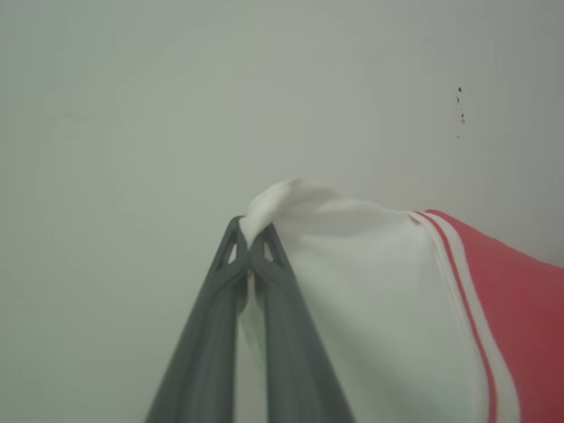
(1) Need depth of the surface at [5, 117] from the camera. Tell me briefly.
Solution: Roughly 30 cm.
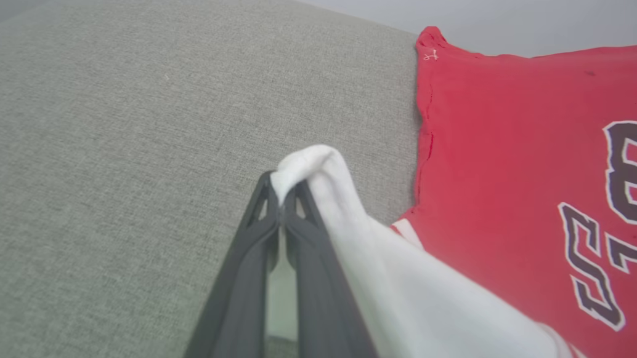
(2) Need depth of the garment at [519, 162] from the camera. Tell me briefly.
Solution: Roughly 22 cm.
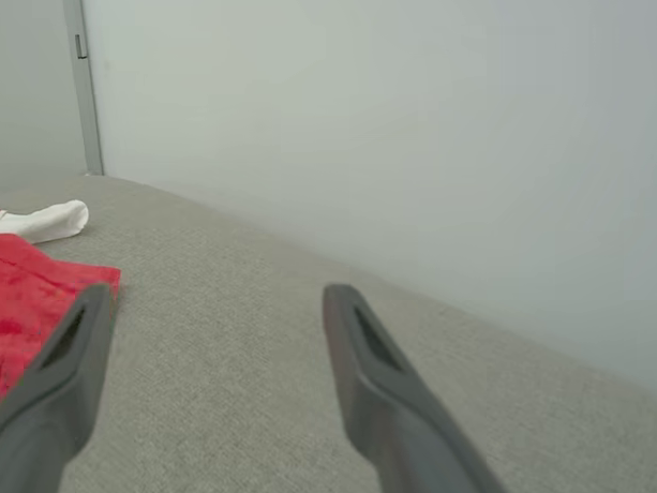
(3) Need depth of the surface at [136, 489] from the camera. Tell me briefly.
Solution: Roughly 24 cm.
